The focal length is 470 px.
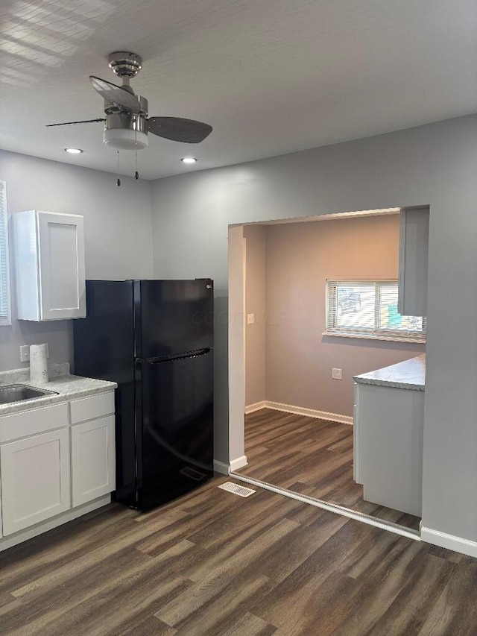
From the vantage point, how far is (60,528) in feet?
10.1

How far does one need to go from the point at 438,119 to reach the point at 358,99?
619mm

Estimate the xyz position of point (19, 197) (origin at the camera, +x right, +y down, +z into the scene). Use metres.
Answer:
(-1.57, -0.86, 3.38)

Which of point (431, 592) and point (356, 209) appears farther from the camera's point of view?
point (356, 209)

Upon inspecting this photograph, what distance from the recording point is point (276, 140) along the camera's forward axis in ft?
10.0

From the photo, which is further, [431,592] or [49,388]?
[49,388]

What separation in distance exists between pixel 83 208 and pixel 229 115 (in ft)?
5.63

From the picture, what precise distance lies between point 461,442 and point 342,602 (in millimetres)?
1090

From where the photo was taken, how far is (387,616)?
2.25 metres

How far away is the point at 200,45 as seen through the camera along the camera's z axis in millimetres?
1793

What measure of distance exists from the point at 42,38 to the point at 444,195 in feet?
7.04

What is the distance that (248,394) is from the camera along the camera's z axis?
563 cm

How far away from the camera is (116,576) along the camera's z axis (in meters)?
2.55

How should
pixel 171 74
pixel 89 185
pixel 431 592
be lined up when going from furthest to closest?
pixel 89 185
pixel 431 592
pixel 171 74

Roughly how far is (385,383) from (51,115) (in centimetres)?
259

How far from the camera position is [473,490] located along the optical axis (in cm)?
268

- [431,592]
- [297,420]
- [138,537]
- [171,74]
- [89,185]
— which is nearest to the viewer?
[171,74]

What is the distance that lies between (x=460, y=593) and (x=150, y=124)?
268 cm

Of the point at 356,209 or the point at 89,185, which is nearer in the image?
the point at 356,209

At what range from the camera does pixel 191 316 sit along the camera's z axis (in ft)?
11.5

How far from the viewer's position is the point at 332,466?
4.04 m

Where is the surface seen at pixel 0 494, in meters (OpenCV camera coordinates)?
(-1.35, 1.00, 2.69)

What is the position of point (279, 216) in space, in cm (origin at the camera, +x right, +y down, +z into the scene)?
(30, -74, 347)
